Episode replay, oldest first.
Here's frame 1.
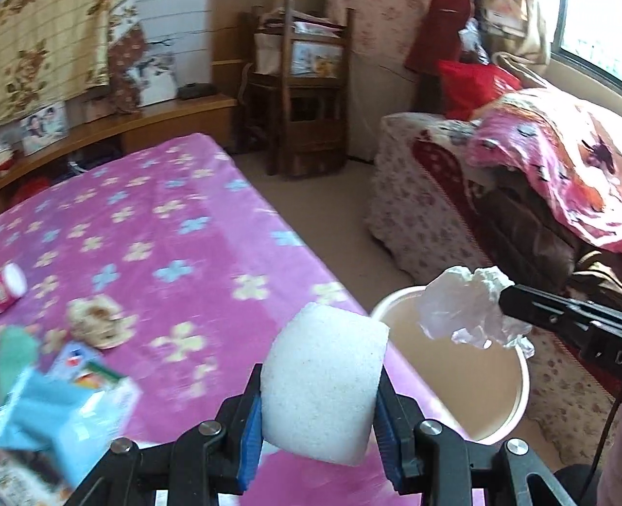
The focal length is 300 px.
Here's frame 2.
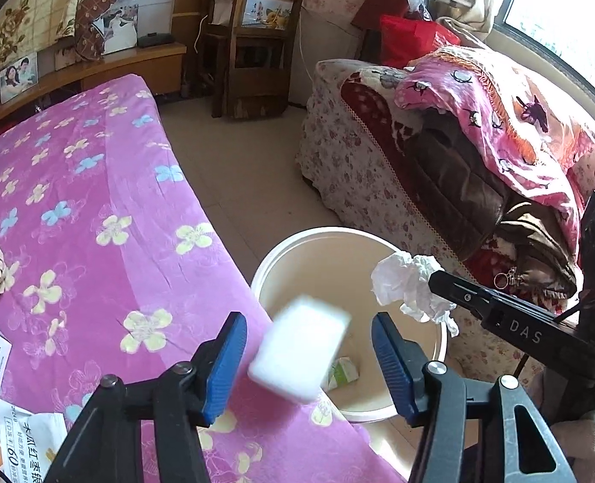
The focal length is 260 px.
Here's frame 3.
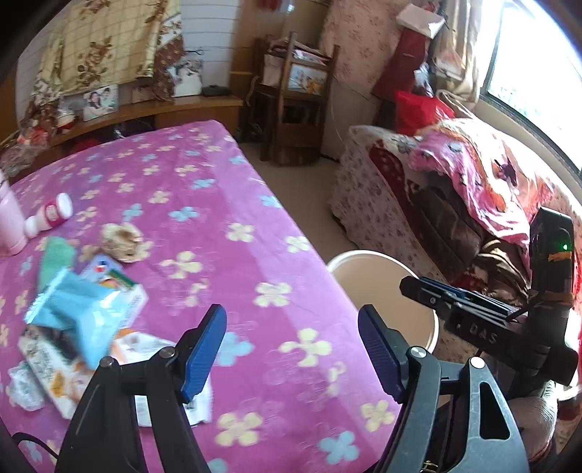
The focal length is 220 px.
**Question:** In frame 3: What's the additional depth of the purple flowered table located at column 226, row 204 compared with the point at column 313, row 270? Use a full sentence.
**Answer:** Measured from the camera, the purple flowered table located at column 226, row 204 sits behind the point at column 313, row 270 by 2.3 inches.

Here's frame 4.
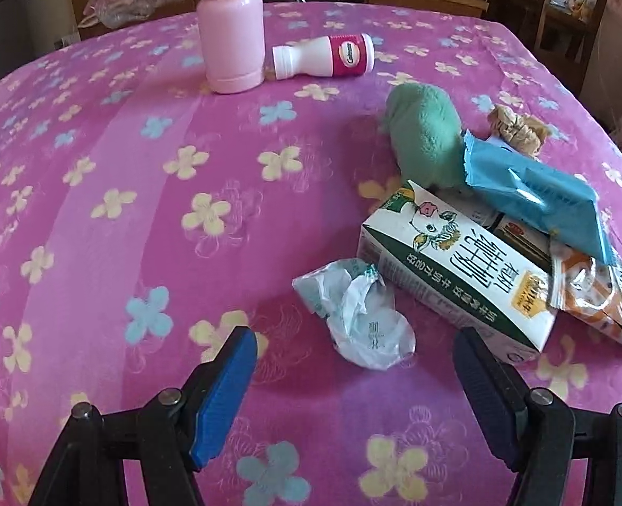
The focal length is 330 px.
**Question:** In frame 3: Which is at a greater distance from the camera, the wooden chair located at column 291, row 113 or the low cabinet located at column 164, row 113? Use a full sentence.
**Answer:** Of the wooden chair located at column 291, row 113 and the low cabinet located at column 164, row 113, the camera is farther from the wooden chair.

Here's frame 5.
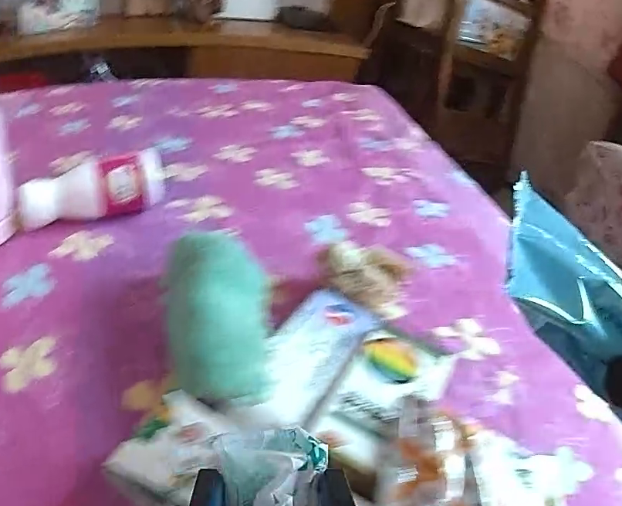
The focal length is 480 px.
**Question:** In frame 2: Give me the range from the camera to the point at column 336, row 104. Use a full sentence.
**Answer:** Along the camera's viewing axis, the point at column 336, row 104 is 27.3 inches out.

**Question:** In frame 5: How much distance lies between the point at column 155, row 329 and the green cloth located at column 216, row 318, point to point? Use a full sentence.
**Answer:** The Euclidean distance from the point at column 155, row 329 to the green cloth located at column 216, row 318 measures 2.7 inches.

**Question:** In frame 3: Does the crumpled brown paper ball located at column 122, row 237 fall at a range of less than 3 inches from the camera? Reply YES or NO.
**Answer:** NO.

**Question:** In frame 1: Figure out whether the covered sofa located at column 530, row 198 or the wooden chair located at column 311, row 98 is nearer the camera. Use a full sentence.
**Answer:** Weighing the wooden chair located at column 311, row 98 against the covered sofa located at column 530, row 198 for camera distance, the nearer is the covered sofa.

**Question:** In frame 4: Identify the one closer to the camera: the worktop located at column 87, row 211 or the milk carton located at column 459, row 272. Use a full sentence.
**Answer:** Of the worktop located at column 87, row 211 and the milk carton located at column 459, row 272, the camera is closer to the milk carton.

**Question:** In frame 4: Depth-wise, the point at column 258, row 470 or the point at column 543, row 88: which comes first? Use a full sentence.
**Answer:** Of the point at column 258, row 470 and the point at column 543, row 88, nearest the camera position is the point at column 258, row 470.

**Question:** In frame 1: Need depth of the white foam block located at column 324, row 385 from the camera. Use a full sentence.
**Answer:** From the lens, the white foam block located at column 324, row 385 is about 3.5 inches away.

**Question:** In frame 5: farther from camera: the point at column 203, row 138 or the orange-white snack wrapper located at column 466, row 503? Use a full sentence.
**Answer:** Of the point at column 203, row 138 and the orange-white snack wrapper located at column 466, row 503, the one farther from the camera is the point at column 203, row 138.

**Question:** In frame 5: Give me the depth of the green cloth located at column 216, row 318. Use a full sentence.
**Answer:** The green cloth located at column 216, row 318 is at a depth of 9.2 inches.

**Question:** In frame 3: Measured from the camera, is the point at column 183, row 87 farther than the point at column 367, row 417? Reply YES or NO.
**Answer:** YES.

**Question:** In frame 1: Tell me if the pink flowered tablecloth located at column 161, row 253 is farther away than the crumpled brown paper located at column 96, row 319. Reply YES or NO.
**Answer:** YES.

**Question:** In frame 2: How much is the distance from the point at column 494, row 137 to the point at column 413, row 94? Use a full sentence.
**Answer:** From the point at column 494, row 137 to the point at column 413, row 94 it is 8.5 inches.

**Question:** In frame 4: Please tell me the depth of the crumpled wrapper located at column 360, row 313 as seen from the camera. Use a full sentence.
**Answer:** As far as I can tell, the crumpled wrapper located at column 360, row 313 is 6.0 inches from the camera.

